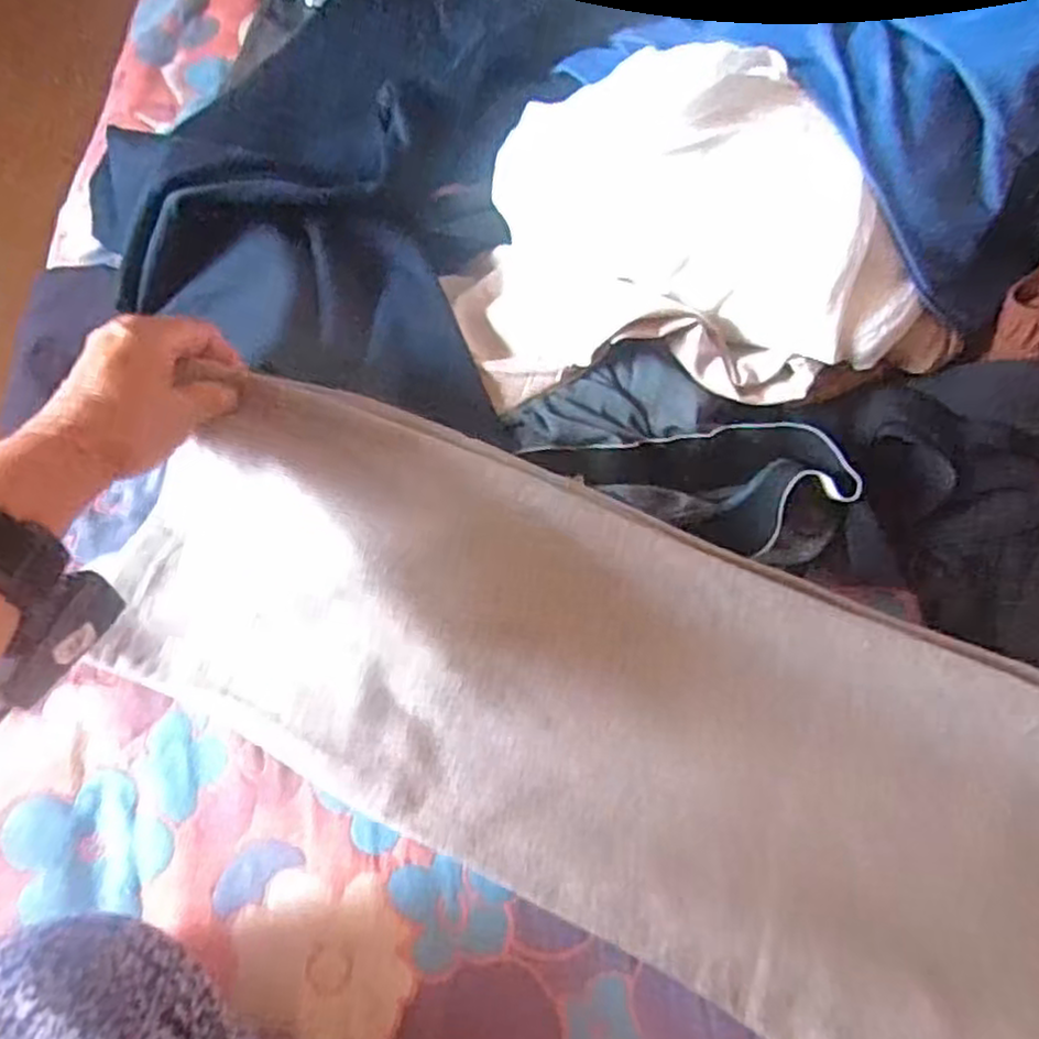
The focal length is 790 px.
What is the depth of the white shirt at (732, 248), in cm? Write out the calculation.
Endpoints: (463, 336), (958, 340)
Real size ≈ 32.0 cm
Size in the image = √((958 - 463)² + (340 - 336)²) = 495 px
Depth = focal length · real size / size in the image = 790 · 32.0 / 495 = 51.1 cm
